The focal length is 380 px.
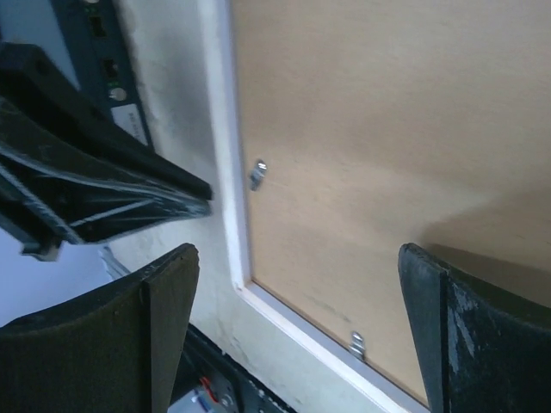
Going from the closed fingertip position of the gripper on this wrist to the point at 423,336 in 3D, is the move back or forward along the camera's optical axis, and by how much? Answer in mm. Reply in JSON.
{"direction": "back", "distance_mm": 33}

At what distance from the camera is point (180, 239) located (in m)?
0.381

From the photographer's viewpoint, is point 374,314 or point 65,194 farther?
point 65,194

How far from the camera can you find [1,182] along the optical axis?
7.27 inches

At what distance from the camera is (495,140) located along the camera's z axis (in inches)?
4.61

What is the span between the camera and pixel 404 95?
13.5 centimetres

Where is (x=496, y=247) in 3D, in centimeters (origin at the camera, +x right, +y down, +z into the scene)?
(8.0, 1.5, 12.9)

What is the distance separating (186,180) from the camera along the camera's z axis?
0.772ft

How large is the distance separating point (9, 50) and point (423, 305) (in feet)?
0.704

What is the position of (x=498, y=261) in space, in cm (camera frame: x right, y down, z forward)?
(8.1, 2.0, 12.9)

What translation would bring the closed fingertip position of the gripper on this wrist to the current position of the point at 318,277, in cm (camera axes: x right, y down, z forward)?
(1.6, 2.3, 6.4)

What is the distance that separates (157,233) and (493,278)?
1.200 ft

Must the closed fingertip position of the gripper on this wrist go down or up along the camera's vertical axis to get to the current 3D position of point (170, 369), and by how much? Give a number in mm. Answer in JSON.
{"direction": "down", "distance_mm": 34}

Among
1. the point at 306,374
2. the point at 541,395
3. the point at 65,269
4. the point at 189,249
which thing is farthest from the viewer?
the point at 65,269

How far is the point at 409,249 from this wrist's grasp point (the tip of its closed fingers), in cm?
4.3

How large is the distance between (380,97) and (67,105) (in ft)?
0.515

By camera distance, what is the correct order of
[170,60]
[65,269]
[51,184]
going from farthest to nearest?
1. [65,269]
2. [170,60]
3. [51,184]

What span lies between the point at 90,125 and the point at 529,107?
0.664 ft

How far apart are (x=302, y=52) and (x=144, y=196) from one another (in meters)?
0.123

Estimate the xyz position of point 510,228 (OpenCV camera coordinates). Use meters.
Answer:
(0.081, 0.008, 0.123)

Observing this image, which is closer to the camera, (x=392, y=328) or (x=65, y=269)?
(x=392, y=328)

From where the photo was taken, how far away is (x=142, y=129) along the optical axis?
331 mm

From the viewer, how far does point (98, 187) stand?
0.712 feet

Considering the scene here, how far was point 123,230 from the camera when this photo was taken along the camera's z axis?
24.0 cm

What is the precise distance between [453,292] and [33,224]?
0.217 metres

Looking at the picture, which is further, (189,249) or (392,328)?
(392,328)

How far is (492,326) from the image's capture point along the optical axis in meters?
0.074
